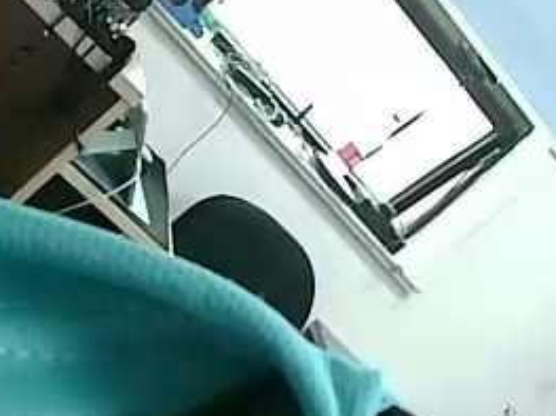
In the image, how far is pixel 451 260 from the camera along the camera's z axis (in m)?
2.71

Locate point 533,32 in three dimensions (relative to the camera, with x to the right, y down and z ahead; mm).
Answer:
(677, -466, 2505)

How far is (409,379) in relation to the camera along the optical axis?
281.9cm

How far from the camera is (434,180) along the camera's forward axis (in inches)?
107.10

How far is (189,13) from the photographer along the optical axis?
2571 millimetres

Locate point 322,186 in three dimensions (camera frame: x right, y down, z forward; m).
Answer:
(0.125, -0.060, 2.687)

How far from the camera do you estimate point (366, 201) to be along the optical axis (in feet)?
8.94

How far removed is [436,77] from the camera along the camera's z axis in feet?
8.69

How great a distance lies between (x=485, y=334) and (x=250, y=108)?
0.96 meters

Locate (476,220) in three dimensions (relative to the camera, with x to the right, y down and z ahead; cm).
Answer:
(56.8, 3.5, 269.0)

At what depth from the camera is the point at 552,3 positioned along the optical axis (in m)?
2.48

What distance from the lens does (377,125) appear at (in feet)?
8.79

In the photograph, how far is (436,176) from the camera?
107.05 inches

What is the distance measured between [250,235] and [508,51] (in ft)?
2.82
